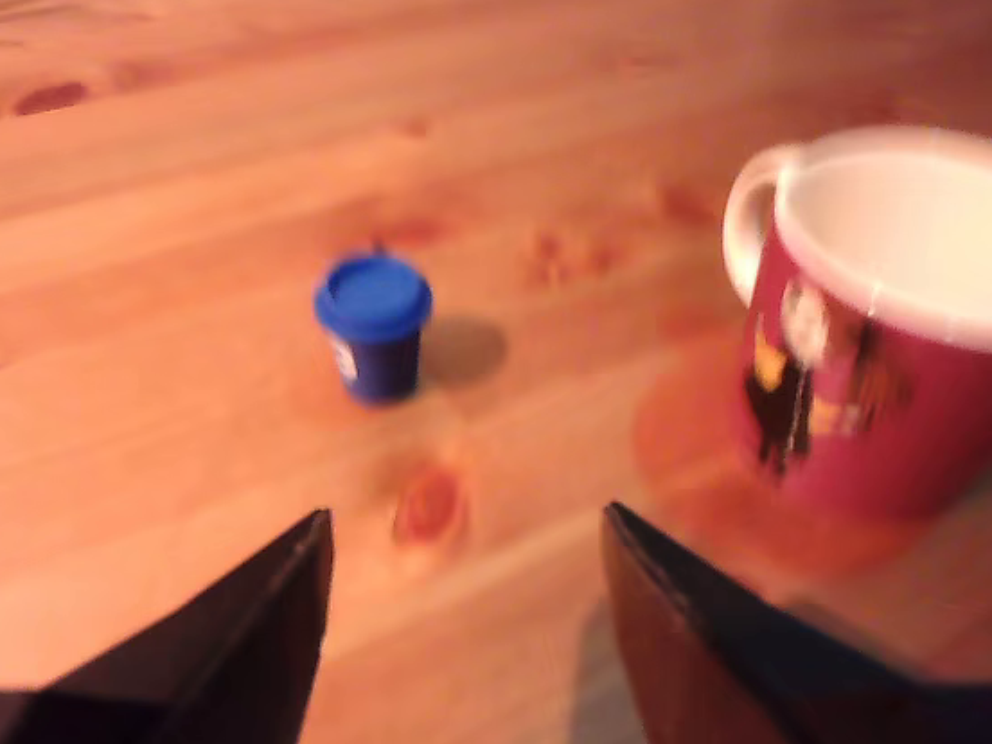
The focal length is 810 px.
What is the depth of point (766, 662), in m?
0.080
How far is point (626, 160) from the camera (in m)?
0.376
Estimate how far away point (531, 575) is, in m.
0.222
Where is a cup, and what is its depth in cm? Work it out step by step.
Position in the image: (376, 301)
Opposite edges: (355, 257), (409, 392)
Apparent span = √((409 − 355)² + (392 − 257)²) = 145 px
True span ≈ 4.8 cm
Distance = focal length × true span / apparent span = 810 × 4.8 / 145 = 26.8 cm
